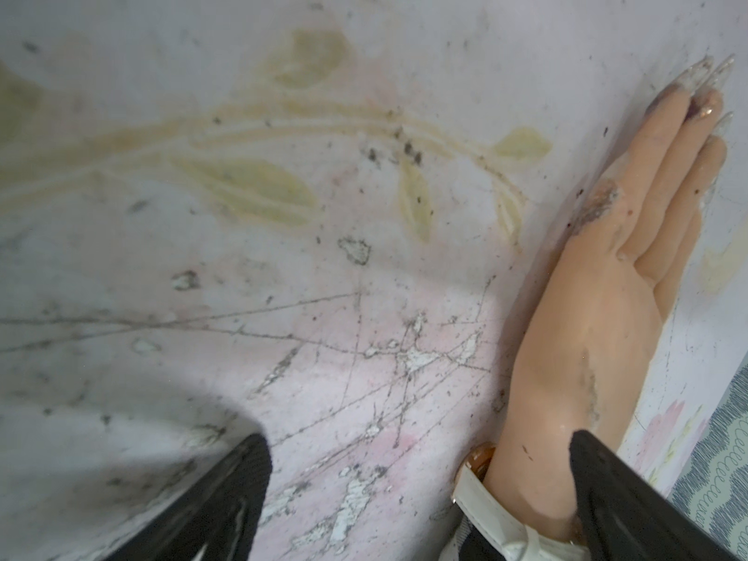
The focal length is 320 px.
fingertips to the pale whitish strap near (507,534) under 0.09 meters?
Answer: Yes
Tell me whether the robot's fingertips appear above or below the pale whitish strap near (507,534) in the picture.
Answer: Above
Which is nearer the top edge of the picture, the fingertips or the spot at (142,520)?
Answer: The fingertips
